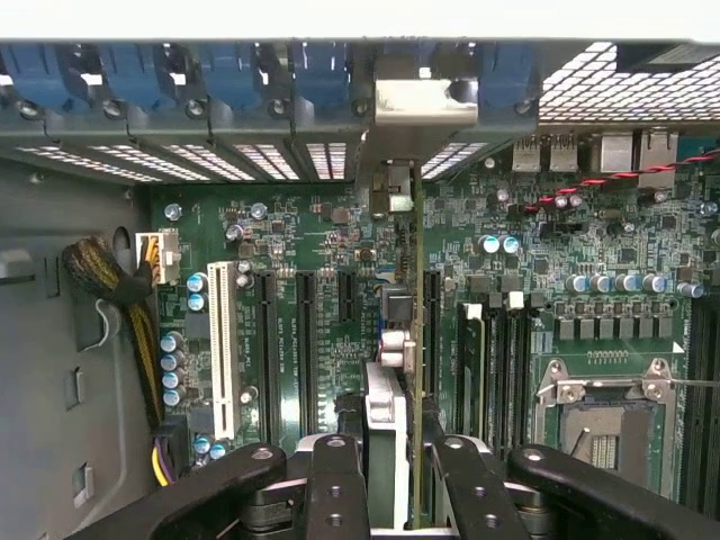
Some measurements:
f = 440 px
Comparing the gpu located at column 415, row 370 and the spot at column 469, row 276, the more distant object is the spot at column 469, row 276.
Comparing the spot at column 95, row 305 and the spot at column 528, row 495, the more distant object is the spot at column 95, row 305.
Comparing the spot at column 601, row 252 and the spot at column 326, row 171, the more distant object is the spot at column 601, row 252.
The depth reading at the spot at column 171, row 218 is 0.215 metres.
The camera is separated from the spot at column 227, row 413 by 0.212 metres.
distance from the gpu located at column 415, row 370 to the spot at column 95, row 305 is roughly 0.133 metres
